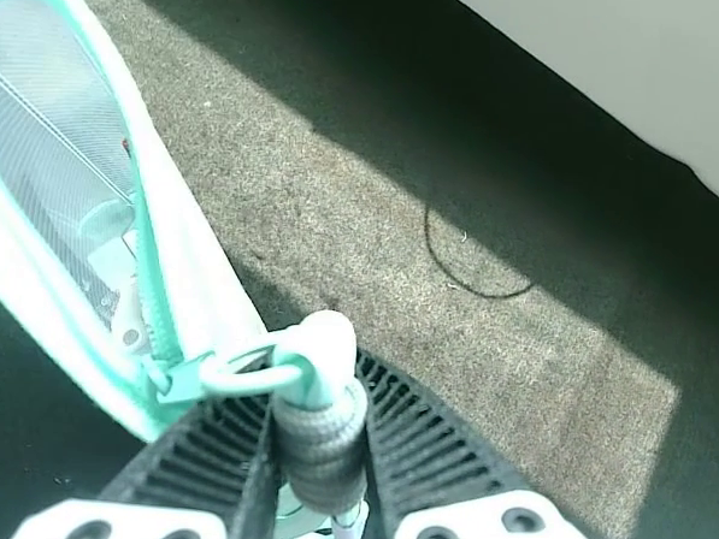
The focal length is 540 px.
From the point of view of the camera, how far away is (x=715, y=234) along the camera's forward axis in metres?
0.419

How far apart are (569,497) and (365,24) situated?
35.6 cm

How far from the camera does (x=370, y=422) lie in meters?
0.102

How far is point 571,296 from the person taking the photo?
37.3 centimetres

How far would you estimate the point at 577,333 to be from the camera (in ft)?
1.197

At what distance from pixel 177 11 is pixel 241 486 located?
1.242ft

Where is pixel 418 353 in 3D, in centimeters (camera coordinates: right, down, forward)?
(3.7, 5.2, 33.8)

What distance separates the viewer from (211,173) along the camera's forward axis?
1.139 feet

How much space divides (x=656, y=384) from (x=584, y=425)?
0.211 ft

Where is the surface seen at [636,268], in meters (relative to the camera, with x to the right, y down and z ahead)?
(0.200, 0.000, 0.391)

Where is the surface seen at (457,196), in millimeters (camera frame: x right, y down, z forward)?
(68, -51, 379)

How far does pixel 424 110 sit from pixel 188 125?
16.6 centimetres

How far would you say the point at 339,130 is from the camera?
37.7 cm

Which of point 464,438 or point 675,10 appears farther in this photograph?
point 675,10

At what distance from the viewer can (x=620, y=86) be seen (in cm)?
40.8

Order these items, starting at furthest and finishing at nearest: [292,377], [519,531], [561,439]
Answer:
1. [561,439]
2. [292,377]
3. [519,531]

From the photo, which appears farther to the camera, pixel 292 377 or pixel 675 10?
pixel 675 10

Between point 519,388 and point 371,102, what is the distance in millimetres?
221

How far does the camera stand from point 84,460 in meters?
0.284

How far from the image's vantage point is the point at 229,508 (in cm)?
8.4

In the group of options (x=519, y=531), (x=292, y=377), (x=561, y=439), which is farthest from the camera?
(x=561, y=439)

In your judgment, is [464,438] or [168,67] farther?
[168,67]

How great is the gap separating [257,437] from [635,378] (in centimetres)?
33.6
